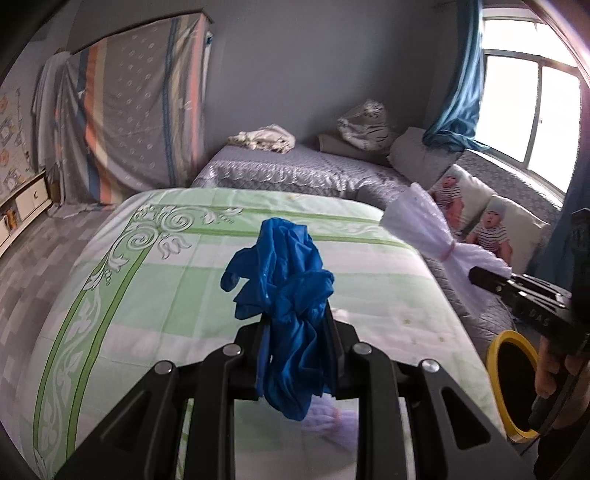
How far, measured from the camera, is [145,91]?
1.121 metres

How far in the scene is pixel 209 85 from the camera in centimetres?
157.1

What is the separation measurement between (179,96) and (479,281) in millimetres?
1891

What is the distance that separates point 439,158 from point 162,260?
1.819 m

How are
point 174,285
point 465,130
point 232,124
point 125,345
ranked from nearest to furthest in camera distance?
point 125,345, point 174,285, point 465,130, point 232,124

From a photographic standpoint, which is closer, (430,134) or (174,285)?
(174,285)

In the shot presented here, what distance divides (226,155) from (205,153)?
1.850ft

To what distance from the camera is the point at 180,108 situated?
1279 mm

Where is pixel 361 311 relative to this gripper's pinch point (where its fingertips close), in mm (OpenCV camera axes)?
(98, 54, 186)

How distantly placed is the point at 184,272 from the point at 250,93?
2019 millimetres

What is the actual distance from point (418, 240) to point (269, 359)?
0.170 metres

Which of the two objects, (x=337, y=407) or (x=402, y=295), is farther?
(x=402, y=295)

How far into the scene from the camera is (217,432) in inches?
1.58

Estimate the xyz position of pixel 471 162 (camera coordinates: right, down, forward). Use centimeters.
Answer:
(119.0, -59.9, 110.4)

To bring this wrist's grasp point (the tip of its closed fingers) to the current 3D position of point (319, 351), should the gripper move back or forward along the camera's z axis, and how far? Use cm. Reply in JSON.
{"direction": "back", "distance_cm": 4.0}

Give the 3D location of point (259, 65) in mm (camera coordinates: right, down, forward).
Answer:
(-325, -1677, 1529)

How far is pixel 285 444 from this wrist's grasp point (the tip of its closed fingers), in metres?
0.157

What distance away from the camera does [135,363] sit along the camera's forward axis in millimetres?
193

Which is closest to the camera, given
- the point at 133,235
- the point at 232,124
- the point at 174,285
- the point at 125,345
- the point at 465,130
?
the point at 125,345

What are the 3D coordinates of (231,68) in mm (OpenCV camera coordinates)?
(-581, -1655, 1507)

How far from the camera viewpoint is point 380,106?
5.322 feet

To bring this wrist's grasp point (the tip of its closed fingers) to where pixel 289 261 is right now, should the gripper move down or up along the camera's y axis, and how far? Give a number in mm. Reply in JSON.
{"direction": "up", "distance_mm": 29}

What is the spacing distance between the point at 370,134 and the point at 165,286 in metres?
2.092

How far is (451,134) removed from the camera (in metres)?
1.245

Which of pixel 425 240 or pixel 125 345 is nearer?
pixel 425 240

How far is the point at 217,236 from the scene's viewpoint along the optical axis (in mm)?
407

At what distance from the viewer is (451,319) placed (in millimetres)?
315
